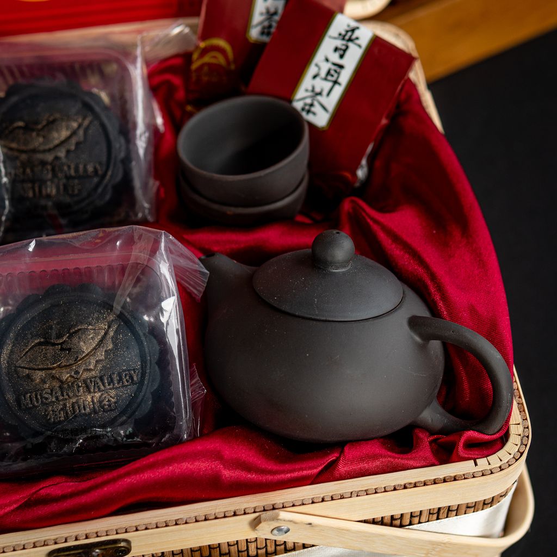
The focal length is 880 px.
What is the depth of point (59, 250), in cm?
39.6
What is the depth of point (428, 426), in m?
0.379
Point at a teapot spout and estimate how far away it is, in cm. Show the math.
Location: (223, 278)
Endpoints: (209, 314), (231, 259)
Size in the image = √((231 - 209)² + (314 - 259)²) = 59 px
True size ≈ 2.7 cm
Distance from the camera = focal length × true size / size in the image = 880 × 2.7 / 59 = 40.3 cm
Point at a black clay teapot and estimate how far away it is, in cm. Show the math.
Location: (335, 348)
Endpoints: (208, 310), (511, 399)
Size in the image = √((511 - 208)² + (399 - 310)²) = 316 px
True size ≈ 12.9 cm
Distance from the camera = focal length × true size / size in the image = 880 × 12.9 / 316 = 35.9 cm
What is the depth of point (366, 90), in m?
0.468
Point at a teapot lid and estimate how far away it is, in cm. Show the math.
Location: (328, 282)
Endpoints: (253, 276), (401, 289)
Size in the image = √((401 - 253)² + (289 - 276)²) = 149 px
True size ≈ 6.1 cm
Distance from the camera = focal length × true size / size in the image = 880 × 6.1 / 149 = 36.0 cm
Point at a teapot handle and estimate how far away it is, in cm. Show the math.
Location: (485, 358)
Endpoints: (445, 320), (487, 434)
Size in the image = √((487 - 445)² + (434 - 320)²) = 121 px
True size ≈ 5.0 cm
Distance from the camera = focal length × true size / size in the image = 880 × 5.0 / 121 = 36.4 cm
